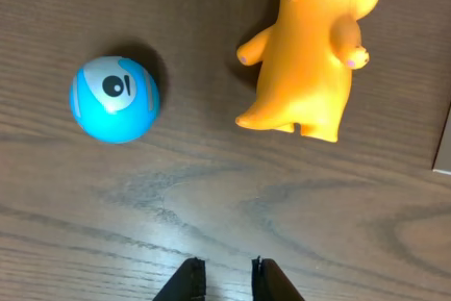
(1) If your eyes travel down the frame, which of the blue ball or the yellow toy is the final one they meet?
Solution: The blue ball.
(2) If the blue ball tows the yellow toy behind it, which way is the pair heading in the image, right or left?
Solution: Left.
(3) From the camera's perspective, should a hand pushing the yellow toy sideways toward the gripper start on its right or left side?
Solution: Right.
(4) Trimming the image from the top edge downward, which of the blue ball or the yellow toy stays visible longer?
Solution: The blue ball.
